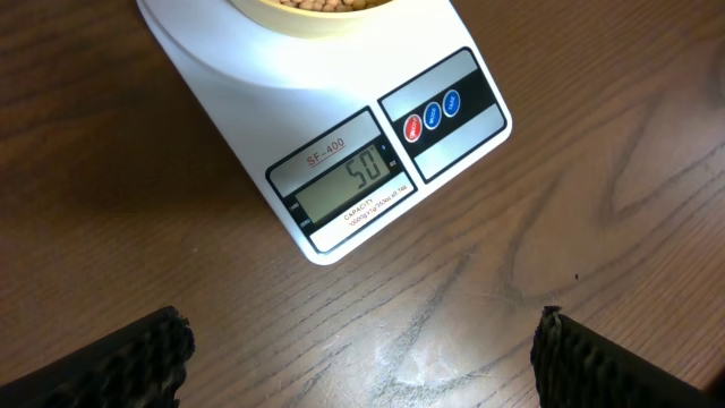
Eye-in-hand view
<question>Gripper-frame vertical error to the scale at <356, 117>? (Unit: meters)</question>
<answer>up: 0.027</answer>
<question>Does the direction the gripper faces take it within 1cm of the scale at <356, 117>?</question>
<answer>no</answer>
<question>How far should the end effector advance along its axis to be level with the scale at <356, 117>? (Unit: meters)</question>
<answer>0.126</answer>
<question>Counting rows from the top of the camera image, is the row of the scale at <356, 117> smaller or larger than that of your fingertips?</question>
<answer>smaller</answer>
